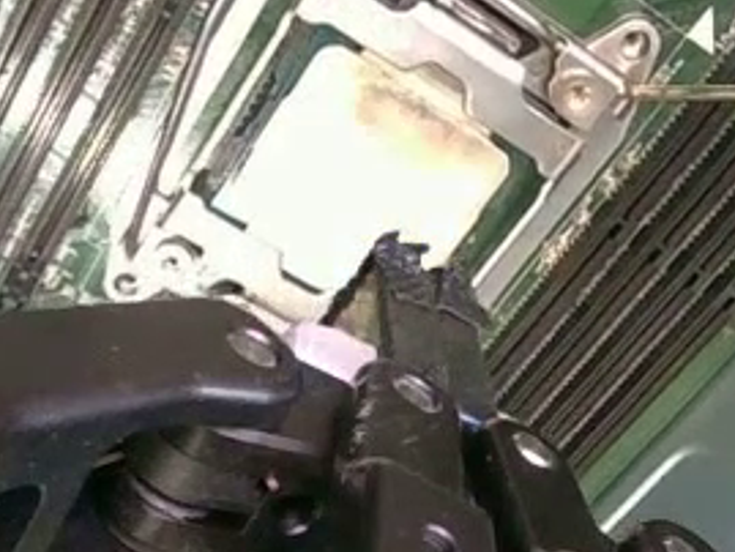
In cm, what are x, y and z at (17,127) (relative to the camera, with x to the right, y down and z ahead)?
(-6.6, -2.8, 20.5)

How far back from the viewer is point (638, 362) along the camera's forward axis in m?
0.234

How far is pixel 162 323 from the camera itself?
0.109 metres

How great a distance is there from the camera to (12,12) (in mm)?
196

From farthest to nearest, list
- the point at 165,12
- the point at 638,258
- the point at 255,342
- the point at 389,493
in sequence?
1. the point at 638,258
2. the point at 165,12
3. the point at 255,342
4. the point at 389,493

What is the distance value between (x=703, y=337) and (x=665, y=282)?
0.016 meters

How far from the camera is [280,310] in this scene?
0.221 metres

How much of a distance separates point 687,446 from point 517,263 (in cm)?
5.8

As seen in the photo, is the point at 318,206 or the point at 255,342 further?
the point at 318,206

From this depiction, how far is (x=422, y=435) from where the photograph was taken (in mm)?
119

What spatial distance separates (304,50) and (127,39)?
3.2cm

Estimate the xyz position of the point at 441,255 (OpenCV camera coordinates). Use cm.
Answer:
(1.4, -0.4, 21.5)

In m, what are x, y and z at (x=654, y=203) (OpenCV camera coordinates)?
(0.056, -0.014, 0.218)

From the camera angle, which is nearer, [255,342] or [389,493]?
[389,493]

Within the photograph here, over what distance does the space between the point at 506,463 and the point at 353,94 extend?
0.095 m

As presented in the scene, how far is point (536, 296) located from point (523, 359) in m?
0.015

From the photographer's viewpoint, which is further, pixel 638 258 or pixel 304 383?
pixel 638 258

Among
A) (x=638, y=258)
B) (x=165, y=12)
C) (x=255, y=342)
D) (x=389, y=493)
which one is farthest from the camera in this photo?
(x=638, y=258)

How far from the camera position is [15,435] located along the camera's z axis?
8.3 cm

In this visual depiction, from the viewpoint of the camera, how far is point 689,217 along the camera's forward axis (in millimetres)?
219

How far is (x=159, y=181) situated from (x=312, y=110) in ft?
0.111

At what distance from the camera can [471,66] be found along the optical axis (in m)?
0.199

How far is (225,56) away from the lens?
202 millimetres
